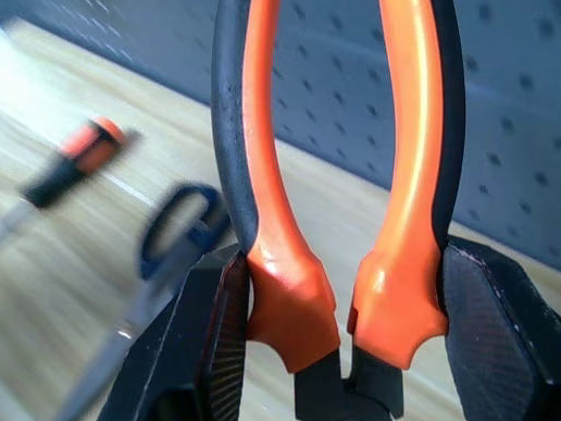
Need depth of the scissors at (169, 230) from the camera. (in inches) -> 11.8in.
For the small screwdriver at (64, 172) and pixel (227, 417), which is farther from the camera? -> The small screwdriver at (64, 172).
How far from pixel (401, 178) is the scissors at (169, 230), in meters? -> 0.234m.
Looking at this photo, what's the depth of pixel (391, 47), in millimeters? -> 95mm.
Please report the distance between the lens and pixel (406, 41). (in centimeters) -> 9.2cm.
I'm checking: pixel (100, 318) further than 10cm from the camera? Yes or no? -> Yes.
